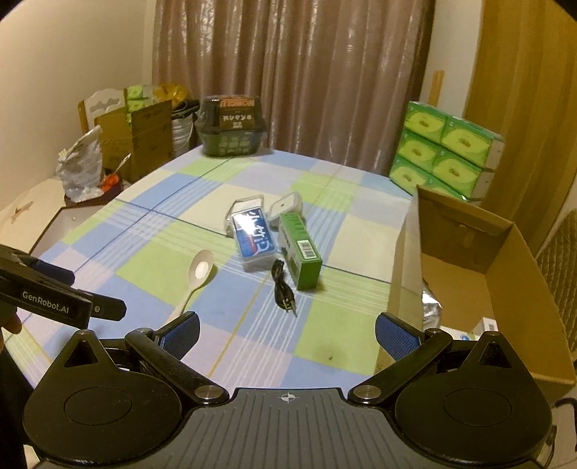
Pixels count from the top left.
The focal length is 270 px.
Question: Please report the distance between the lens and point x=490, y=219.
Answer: Roughly 37.6 cm.

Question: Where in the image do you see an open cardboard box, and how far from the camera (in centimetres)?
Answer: x=480, y=274, 43.9 cm

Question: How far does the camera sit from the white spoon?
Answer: Roughly 37.0 cm.

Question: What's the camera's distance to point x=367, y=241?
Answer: Roughly 49.0 cm.

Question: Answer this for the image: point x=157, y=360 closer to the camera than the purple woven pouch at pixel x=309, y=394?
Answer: I can't find the purple woven pouch in this picture.

